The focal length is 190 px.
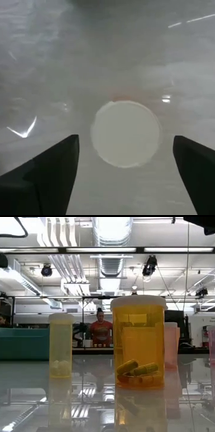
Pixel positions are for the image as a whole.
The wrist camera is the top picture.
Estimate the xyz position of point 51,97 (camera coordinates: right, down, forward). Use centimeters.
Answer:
(-5.7, -1.0, 19.7)

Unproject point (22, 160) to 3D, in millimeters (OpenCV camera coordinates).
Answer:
(-93, 58, 211)

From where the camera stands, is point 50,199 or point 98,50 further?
point 98,50

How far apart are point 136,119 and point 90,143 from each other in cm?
8.5

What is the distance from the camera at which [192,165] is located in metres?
0.086

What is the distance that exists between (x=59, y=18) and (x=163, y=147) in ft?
0.533

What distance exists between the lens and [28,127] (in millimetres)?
204

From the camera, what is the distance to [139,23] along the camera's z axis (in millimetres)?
179

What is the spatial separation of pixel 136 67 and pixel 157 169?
108 millimetres

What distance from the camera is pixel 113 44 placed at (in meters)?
0.184

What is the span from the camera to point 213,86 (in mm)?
183

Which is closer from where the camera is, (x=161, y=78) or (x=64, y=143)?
(x=64, y=143)

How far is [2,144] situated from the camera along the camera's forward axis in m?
0.210

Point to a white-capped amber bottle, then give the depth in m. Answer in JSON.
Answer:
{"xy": [125, 133], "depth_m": 0.132}

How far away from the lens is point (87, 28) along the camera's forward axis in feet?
0.601

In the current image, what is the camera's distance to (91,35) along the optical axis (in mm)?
184

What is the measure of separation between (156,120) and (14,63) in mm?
150

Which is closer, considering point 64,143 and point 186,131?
point 64,143
